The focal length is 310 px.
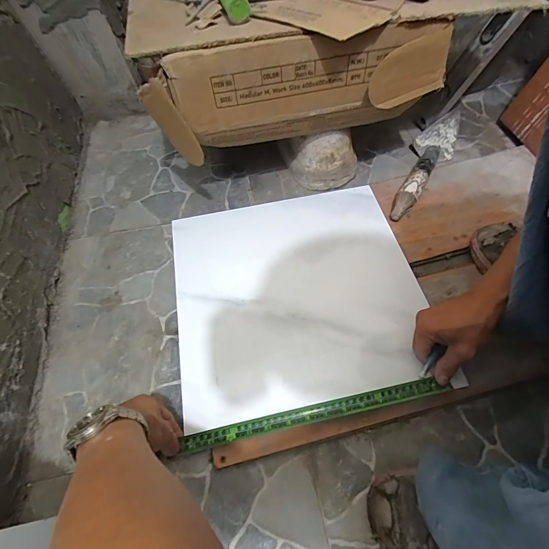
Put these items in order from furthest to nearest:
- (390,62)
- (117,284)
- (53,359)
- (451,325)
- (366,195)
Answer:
1. (366,195)
2. (117,284)
3. (53,359)
4. (390,62)
5. (451,325)

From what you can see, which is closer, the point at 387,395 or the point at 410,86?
the point at 387,395

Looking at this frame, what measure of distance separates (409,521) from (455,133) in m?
0.73

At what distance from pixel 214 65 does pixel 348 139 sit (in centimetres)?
29.6

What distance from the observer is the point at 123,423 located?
0.28 m

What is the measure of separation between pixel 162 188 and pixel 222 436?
1.676ft

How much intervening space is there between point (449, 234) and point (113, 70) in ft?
2.64

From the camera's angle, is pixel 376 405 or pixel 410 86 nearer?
pixel 376 405

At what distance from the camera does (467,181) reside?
0.65 meters

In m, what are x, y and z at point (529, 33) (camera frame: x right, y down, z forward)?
(0.601, -0.569, 0.738)

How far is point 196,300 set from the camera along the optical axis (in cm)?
52.2

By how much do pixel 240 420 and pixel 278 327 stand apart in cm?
14.4

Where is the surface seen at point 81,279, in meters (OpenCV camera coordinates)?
(-0.351, 0.009, 0.569)

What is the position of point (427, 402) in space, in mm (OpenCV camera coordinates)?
(214, 180, 438)

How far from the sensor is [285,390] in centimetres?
45.4

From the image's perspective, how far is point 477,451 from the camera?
42.2 cm

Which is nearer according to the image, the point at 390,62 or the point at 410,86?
the point at 390,62

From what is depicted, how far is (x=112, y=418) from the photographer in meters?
0.28

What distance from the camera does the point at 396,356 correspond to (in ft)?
1.52

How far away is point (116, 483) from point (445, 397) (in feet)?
1.41

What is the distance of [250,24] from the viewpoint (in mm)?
449

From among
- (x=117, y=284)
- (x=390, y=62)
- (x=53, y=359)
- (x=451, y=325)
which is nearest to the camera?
(x=451, y=325)

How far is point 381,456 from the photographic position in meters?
0.42
